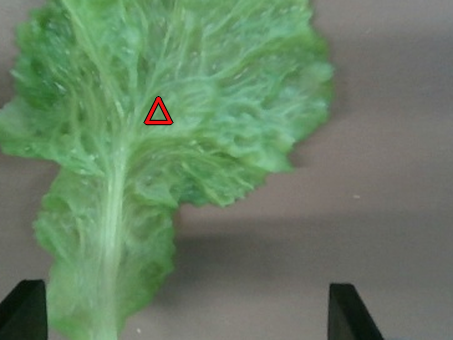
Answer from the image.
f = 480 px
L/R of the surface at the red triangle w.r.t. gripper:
left
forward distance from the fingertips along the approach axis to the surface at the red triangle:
1.5 cm
